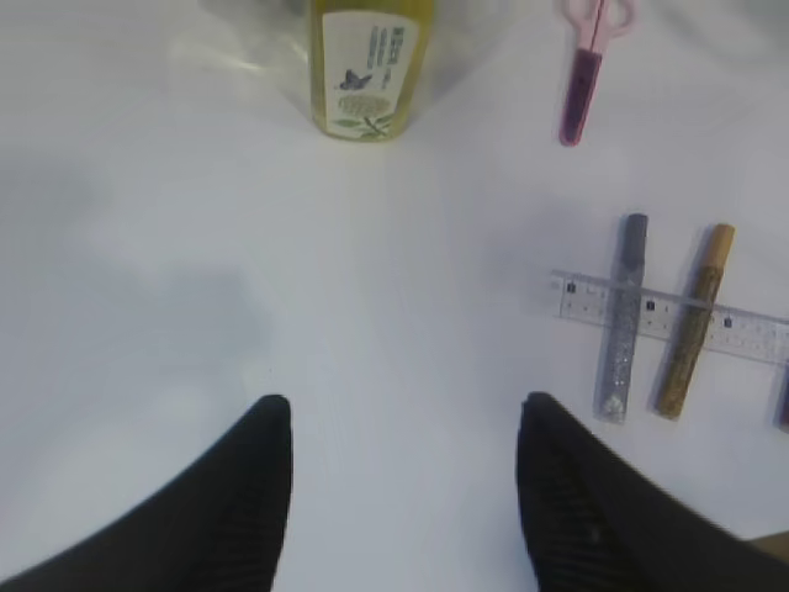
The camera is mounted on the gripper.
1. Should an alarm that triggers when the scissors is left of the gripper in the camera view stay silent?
yes
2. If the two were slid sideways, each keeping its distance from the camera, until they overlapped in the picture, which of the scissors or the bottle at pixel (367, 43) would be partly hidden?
the scissors
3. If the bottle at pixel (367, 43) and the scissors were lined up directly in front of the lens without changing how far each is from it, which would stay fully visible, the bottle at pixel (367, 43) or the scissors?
the bottle
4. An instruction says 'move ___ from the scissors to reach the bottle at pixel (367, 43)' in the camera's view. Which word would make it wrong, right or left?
right
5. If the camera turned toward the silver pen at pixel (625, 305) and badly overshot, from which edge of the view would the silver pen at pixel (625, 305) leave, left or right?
left
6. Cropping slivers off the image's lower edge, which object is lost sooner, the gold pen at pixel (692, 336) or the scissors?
the gold pen
